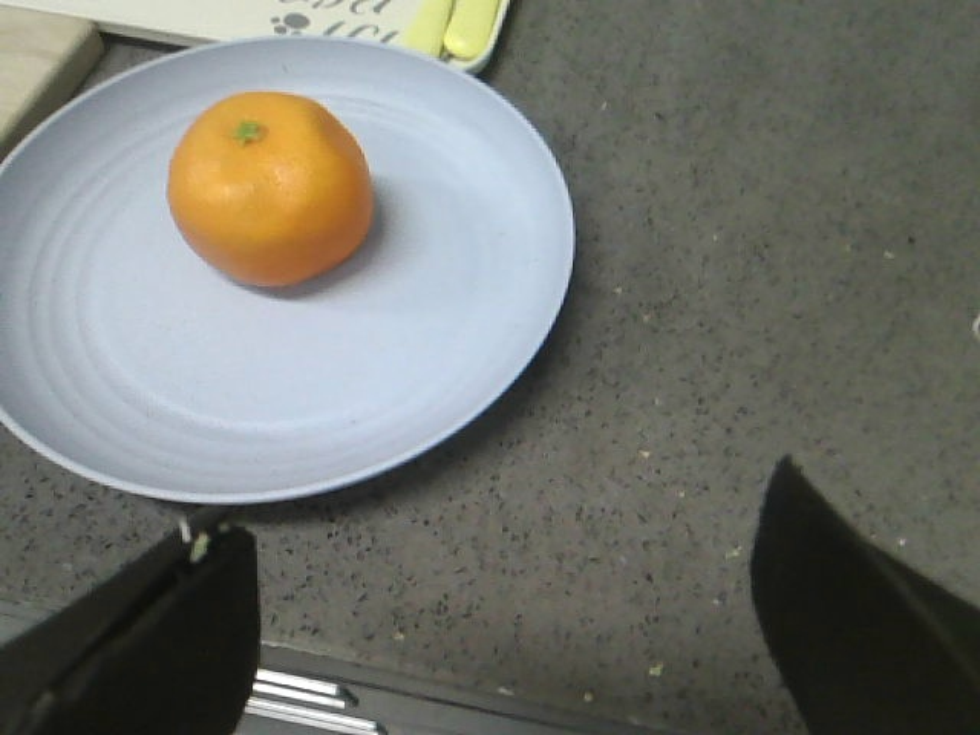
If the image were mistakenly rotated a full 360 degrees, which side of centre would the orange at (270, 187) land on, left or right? left
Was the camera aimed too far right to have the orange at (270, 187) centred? yes
